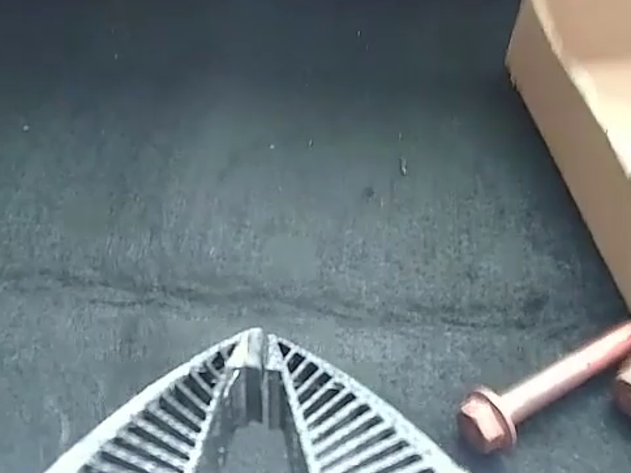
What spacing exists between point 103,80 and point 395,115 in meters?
0.134

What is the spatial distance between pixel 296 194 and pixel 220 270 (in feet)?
0.148

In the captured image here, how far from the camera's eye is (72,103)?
261mm

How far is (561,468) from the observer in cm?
17.5

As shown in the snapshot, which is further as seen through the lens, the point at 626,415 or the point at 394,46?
the point at 394,46

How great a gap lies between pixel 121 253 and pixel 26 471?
0.078 m

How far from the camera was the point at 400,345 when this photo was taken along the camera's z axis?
196 millimetres

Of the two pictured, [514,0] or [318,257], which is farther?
[514,0]

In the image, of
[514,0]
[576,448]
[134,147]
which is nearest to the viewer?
[576,448]

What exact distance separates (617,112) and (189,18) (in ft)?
0.682

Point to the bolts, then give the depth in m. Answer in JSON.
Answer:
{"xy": [550, 388], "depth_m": 0.179}

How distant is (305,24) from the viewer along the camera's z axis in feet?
0.988

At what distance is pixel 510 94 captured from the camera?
0.281m

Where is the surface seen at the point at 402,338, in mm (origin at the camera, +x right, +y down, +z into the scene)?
(29, 34, 198)

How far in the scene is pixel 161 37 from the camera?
29.0 cm

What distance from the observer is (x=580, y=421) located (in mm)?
183

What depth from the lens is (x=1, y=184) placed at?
23.2 centimetres

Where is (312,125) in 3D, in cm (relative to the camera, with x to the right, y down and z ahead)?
(-0.1, -4.8, 25.9)
